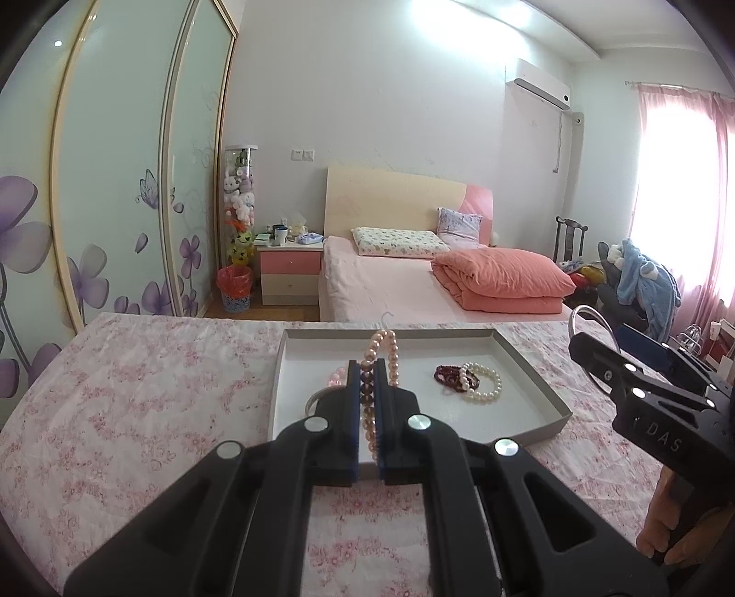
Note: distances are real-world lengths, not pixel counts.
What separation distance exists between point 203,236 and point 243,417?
1.887m

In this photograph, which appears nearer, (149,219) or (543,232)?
(149,219)

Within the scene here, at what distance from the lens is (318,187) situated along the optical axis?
6.815 feet

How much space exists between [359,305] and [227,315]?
1.129 m

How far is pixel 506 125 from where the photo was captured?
81.56 inches

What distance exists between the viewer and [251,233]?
1985 mm

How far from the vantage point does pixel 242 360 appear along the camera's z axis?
345mm

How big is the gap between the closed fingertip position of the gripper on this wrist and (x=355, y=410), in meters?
0.048

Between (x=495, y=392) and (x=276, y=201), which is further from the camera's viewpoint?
(x=276, y=201)

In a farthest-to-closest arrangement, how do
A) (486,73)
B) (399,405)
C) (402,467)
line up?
(486,73) > (399,405) > (402,467)

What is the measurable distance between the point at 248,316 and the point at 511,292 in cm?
163.8

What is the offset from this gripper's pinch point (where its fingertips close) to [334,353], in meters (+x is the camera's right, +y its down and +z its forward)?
(-0.043, 0.038, 0.245)

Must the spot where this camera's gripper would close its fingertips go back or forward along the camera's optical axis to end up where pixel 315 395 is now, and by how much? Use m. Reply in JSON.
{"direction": "forward", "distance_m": 0.151}

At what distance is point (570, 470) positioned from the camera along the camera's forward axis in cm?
20.5

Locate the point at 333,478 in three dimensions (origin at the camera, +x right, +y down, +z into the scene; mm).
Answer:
(-9, 47, 63)

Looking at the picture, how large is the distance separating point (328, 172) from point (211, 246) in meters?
1.069

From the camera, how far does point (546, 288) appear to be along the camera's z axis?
1230mm

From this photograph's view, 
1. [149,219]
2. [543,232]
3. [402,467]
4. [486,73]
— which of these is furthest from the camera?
[543,232]

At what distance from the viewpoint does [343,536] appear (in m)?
0.160

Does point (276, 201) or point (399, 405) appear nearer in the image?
point (399, 405)

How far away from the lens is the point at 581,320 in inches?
22.52

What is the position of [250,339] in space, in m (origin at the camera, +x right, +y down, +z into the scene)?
(-0.172, 0.059, 0.393)

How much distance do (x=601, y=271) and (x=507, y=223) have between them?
108.1 centimetres

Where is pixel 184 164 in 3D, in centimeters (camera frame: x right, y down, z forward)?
(-107.8, -80.2, 128.1)

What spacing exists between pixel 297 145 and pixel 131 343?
202.8cm

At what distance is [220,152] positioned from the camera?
1.763 metres

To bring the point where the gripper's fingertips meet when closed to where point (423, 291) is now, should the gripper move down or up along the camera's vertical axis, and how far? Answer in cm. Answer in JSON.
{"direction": "up", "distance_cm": 7.7}
